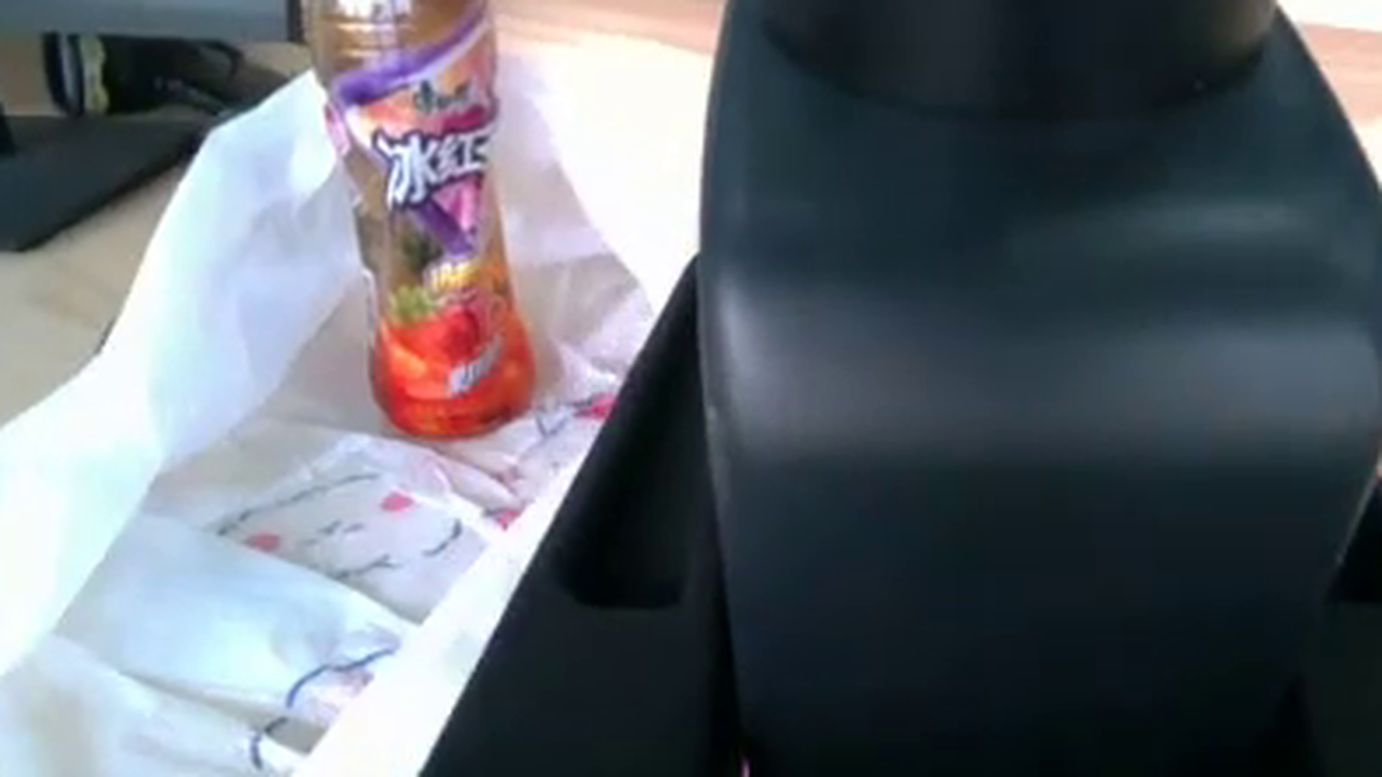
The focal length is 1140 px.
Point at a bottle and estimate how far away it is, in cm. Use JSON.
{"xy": [400, 15], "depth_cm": 36.6}
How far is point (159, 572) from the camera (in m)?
0.350
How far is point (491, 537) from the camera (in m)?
0.379
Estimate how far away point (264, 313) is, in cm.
42.4
